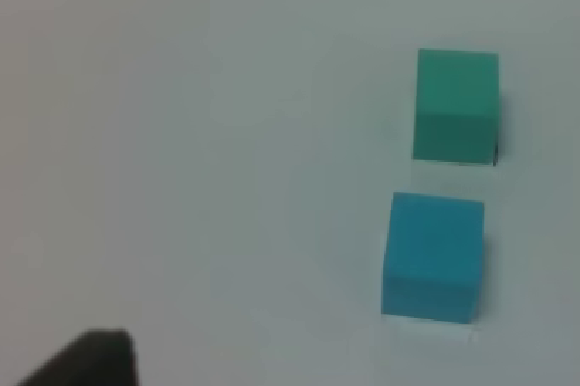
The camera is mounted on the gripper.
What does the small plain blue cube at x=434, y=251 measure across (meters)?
Around 0.040 m, I'd say.
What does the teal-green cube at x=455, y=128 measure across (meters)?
Around 0.040 m, I'd say.
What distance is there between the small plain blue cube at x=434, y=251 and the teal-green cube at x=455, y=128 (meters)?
It's about 0.077 m.
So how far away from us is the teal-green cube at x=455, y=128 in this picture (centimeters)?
Estimated at 41.4 cm.
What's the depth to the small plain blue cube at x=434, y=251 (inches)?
About 14.1 in from the camera.
